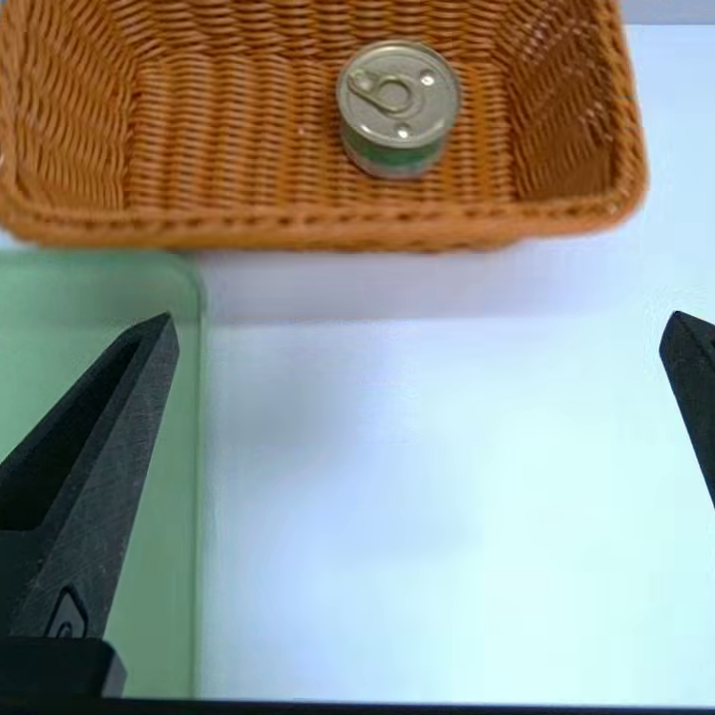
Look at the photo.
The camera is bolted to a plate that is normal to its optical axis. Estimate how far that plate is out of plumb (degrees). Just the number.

72

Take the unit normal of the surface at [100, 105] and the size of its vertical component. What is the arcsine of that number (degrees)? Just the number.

21

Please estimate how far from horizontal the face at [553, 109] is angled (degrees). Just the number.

76

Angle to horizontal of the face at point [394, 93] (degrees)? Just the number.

5

